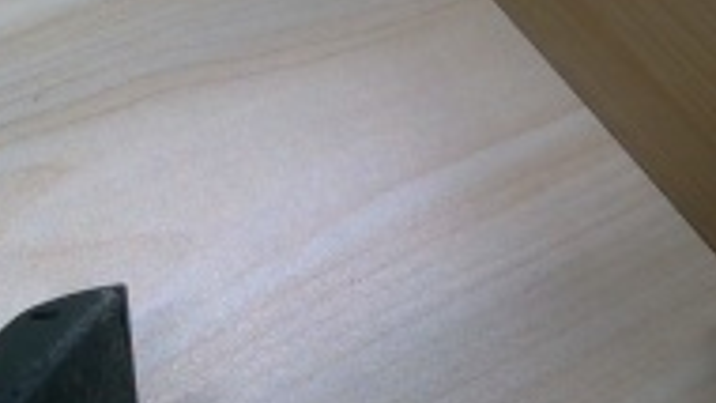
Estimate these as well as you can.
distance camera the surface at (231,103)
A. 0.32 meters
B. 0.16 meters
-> B
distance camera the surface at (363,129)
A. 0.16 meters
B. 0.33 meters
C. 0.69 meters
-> A
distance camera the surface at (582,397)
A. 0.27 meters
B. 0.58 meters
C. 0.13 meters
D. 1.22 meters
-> C
